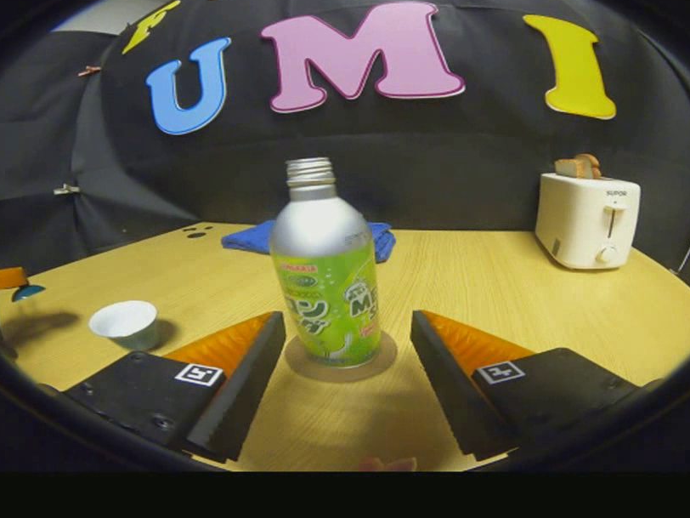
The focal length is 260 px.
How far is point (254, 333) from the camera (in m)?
0.12
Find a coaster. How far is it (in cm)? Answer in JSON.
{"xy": [302, 363], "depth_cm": 18.6}
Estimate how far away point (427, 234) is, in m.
0.50
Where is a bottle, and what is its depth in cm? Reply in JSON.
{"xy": [325, 270], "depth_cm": 14.1}
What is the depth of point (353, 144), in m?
0.47
